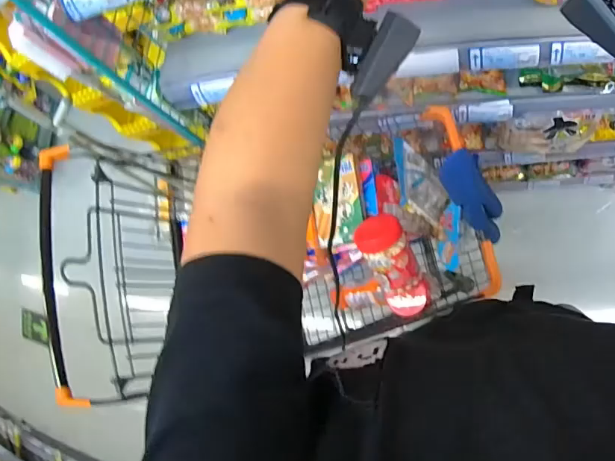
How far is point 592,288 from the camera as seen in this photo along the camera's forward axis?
1446mm

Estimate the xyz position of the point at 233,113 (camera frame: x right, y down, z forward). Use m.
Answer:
(-0.046, -0.066, 0.264)

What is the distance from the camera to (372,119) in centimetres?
75.3

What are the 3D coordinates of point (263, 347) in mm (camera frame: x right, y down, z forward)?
(-25, 61, 236)

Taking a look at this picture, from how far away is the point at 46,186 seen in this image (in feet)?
2.625

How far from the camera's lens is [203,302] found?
9.35 inches

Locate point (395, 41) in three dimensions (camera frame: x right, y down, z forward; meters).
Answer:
(0.060, -0.136, 0.308)

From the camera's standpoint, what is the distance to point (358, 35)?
0.309 metres

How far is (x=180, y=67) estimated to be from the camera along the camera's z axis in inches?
26.71

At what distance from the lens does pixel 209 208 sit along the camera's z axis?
0.832 feet

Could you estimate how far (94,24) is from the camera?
53.0 cm

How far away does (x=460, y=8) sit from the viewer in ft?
1.780
